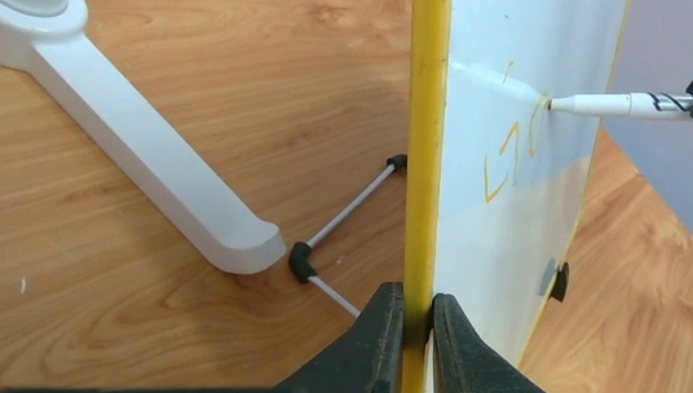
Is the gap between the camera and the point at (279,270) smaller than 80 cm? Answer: Yes
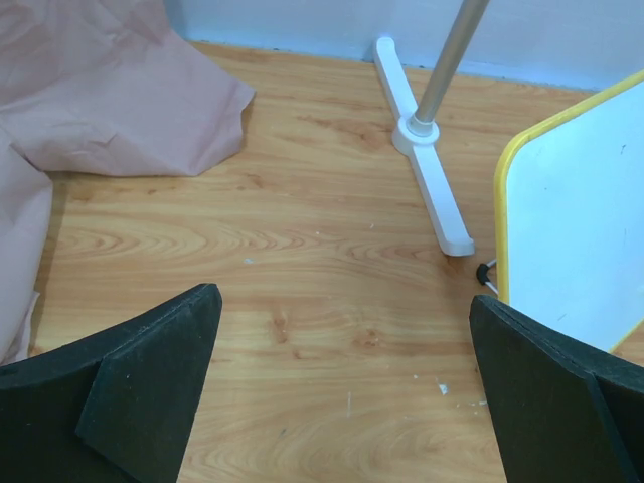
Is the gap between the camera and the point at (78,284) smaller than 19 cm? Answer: No
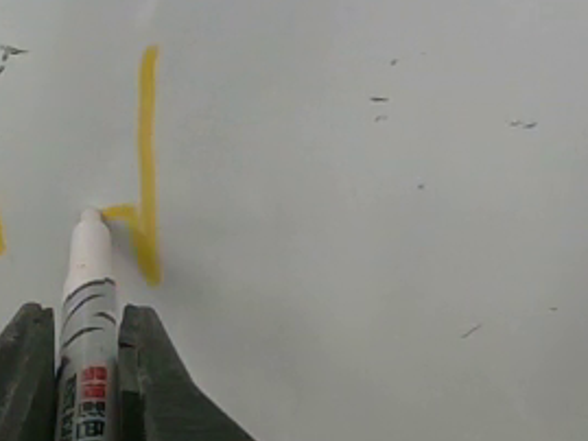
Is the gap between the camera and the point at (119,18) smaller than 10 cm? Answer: No
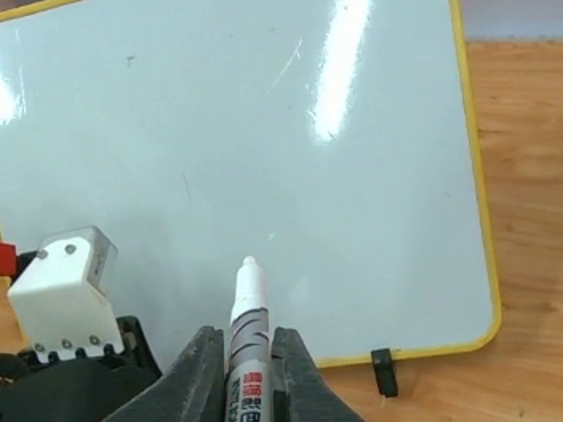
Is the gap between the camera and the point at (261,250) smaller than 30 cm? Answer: No
